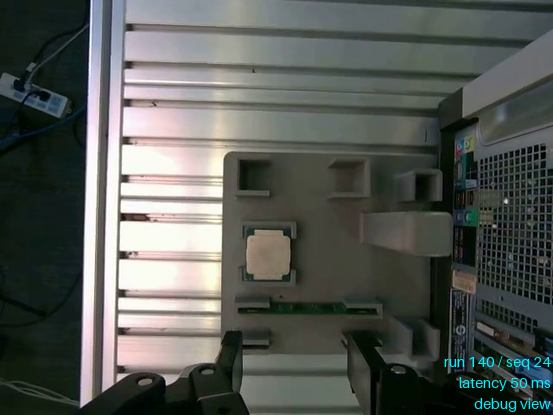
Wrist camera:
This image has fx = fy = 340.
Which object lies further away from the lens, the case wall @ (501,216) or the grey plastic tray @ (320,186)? the grey plastic tray
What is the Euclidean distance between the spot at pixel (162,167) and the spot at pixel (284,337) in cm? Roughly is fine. 22cm
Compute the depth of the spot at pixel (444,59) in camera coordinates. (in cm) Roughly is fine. 36cm
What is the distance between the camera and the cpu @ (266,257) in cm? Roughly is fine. 34cm
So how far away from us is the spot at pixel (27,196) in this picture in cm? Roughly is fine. 115cm
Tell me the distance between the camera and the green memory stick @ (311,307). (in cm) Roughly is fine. 35cm
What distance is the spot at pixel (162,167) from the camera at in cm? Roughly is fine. 36cm
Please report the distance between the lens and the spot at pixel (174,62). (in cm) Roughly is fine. 36cm
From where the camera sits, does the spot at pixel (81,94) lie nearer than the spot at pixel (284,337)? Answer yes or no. no
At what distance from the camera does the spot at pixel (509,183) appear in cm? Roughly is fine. 27cm
